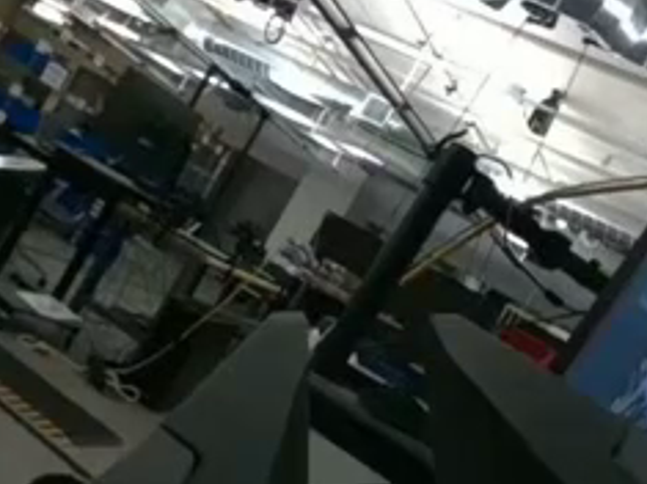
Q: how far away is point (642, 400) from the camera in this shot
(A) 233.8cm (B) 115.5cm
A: (B)
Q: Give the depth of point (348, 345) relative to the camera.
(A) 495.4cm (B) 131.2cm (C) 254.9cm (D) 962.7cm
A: (B)
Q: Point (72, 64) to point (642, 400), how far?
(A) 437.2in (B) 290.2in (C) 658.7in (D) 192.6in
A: (D)
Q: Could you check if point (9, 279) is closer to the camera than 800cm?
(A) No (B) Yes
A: (B)
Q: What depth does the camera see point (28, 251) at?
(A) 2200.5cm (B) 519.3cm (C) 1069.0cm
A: (B)
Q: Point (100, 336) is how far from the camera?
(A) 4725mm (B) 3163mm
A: (A)
